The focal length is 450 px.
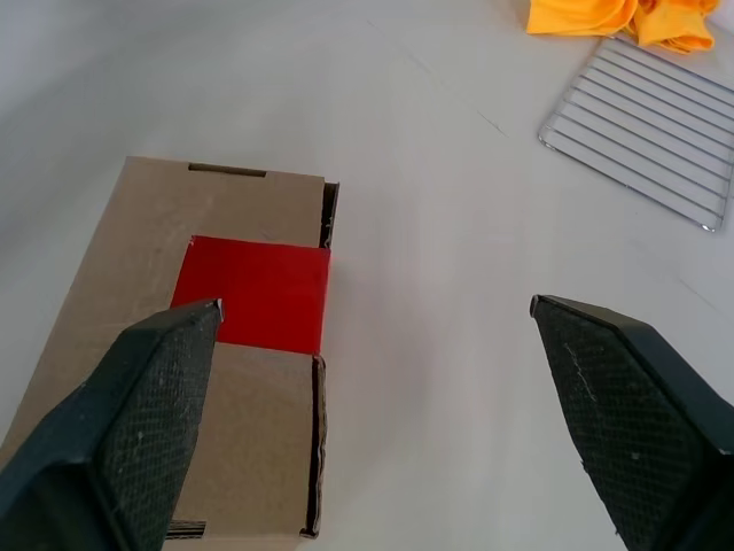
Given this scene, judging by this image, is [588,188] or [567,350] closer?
[567,350]

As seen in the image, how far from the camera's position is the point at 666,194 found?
318 mm

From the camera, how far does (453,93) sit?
0.355 m

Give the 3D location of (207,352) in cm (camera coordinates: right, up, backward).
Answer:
(-3.2, -1.7, -9.5)

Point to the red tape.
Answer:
[255, 293]

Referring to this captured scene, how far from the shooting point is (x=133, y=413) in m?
0.062

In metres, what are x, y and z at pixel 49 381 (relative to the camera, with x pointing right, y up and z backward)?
(-0.095, -0.033, -0.138)

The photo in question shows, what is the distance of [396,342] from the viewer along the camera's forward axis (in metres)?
0.220

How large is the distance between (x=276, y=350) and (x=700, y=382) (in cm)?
11.7

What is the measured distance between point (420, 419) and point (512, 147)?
21.8 cm

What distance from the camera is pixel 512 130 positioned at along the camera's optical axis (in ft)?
1.107

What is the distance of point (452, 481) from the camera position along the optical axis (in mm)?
183

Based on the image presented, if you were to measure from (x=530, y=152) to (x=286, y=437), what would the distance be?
0.276 meters

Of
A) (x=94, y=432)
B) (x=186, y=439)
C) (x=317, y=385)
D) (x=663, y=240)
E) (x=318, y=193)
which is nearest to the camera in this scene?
(x=94, y=432)

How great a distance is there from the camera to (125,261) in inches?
6.56

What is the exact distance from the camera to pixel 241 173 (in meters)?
0.203

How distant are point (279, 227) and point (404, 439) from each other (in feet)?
0.339
